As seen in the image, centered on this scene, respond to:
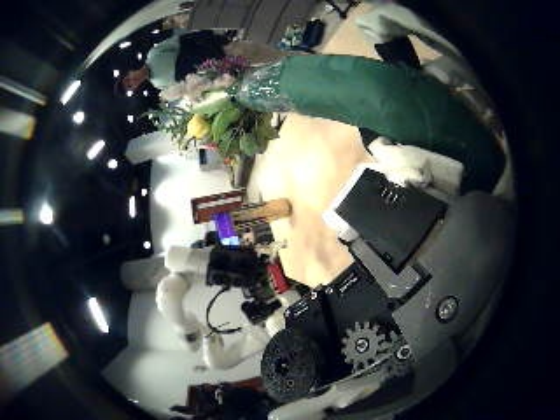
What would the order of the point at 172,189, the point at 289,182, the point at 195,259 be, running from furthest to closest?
1. the point at 172,189
2. the point at 289,182
3. the point at 195,259

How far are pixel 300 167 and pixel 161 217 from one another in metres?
4.720

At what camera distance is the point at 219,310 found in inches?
69.65

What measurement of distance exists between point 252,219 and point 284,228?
9.40 inches

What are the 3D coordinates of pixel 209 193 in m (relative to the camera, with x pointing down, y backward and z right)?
(-0.460, -4.234, -2.225)

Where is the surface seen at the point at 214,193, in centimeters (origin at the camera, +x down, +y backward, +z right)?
(-46.3, -430.1, -206.0)

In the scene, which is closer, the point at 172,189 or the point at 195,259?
the point at 195,259

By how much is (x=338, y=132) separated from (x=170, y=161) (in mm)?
5685

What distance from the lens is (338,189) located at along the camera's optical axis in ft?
1.204

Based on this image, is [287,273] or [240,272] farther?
[287,273]

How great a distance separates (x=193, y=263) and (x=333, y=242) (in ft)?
1.386

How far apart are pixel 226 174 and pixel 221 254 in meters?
4.860

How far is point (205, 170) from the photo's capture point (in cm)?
437.1

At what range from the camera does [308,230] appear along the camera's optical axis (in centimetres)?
54.0

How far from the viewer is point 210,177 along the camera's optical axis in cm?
442.9

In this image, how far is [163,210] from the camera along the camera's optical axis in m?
3.509

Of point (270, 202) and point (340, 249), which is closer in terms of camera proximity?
point (340, 249)

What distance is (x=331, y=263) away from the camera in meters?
0.440

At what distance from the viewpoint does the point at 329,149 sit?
0.363 meters

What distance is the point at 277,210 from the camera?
615mm

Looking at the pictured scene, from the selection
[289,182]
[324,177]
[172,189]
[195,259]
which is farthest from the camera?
[172,189]

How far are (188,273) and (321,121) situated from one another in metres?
0.583

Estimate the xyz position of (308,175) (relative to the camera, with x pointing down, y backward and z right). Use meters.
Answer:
(-0.115, -0.480, 0.124)
